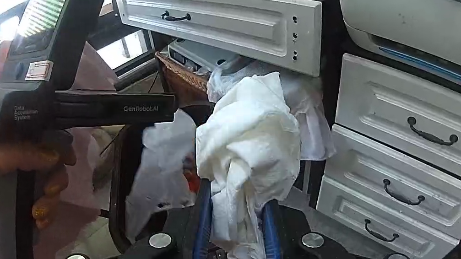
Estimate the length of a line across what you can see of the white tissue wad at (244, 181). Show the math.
Physical size ~ 3.5 cm
Edges: (210, 181), (294, 181)
Apparent size = 294 - 210 = 84 px
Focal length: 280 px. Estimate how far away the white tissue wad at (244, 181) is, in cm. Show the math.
Depth = focal length * physical size / apparent size = 280 * 3.5 / 84 = 11.7 cm
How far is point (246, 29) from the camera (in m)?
0.566
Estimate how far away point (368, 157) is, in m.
0.586
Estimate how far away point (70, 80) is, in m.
0.148
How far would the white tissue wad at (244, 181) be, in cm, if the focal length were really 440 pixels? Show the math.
Depth = focal length * physical size / apparent size = 440 * 3.5 / 84 = 18.3 cm
